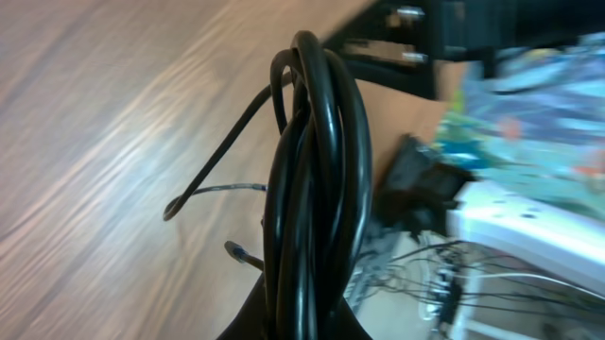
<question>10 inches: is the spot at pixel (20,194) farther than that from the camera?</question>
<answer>yes</answer>
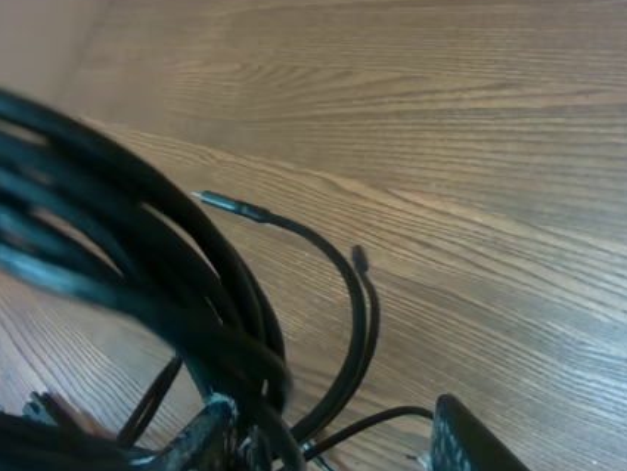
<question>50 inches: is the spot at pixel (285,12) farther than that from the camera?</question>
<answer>no</answer>
